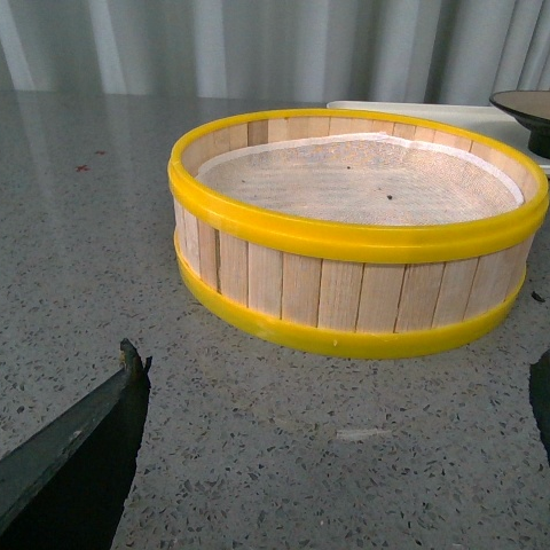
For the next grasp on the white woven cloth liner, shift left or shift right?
right
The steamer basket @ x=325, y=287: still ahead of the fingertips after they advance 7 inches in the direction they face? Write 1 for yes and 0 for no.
0
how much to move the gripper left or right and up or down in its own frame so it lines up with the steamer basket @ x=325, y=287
right 0.2 inches; down 1.2 inches
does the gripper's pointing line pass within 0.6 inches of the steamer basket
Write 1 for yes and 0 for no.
0
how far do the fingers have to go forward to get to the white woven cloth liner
about 10.2 inches
